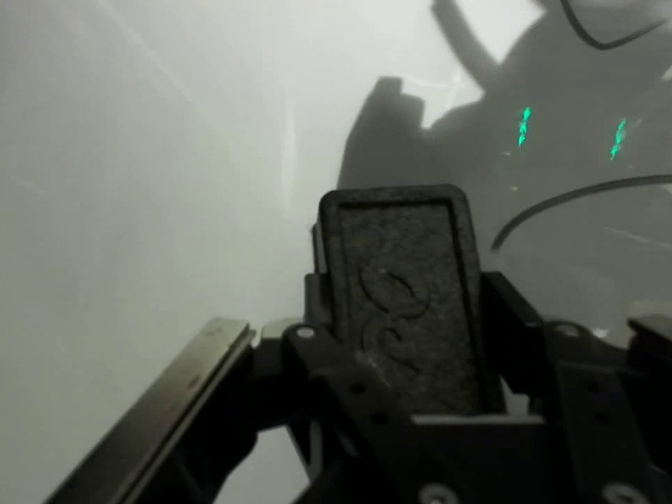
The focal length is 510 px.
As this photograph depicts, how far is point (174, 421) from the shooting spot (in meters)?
0.09

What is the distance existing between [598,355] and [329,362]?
6.3 centimetres

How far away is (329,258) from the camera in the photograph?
16.0 centimetres

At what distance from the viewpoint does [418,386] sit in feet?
0.49

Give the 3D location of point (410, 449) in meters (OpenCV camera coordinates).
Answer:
(0.011, 0.030, 0.079)

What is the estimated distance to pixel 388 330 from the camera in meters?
0.15

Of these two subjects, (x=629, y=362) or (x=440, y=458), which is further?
(x=629, y=362)

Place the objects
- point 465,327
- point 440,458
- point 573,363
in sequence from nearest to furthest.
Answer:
point 440,458
point 573,363
point 465,327

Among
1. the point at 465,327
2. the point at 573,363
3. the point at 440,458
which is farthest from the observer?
the point at 465,327

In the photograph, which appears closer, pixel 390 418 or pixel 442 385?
pixel 390 418

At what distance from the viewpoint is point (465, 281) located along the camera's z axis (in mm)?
162

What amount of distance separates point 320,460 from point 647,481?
0.06m

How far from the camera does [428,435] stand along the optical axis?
0.09m

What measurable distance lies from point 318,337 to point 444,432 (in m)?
0.04

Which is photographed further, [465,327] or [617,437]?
[465,327]

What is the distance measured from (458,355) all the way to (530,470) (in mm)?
66

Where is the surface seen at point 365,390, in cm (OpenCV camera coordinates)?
(0.5, 2.6, 9.5)

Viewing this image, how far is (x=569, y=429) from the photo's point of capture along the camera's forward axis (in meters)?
0.09

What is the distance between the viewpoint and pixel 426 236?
0.554ft

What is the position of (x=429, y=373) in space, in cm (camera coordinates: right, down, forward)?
(2.7, 3.5, 15.0)

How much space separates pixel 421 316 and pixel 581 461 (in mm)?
81

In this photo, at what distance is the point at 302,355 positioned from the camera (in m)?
0.11
